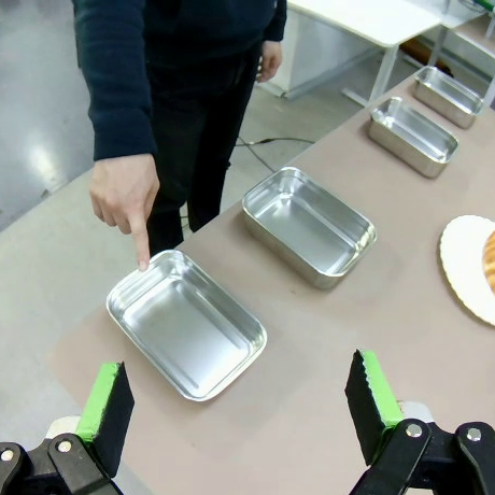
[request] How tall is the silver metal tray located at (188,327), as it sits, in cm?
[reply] 4.5
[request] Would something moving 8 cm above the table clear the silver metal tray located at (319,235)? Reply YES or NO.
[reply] YES
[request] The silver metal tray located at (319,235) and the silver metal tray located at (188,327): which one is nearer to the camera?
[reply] silver metal tray located at (188,327)
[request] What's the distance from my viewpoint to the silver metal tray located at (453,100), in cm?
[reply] 82.0
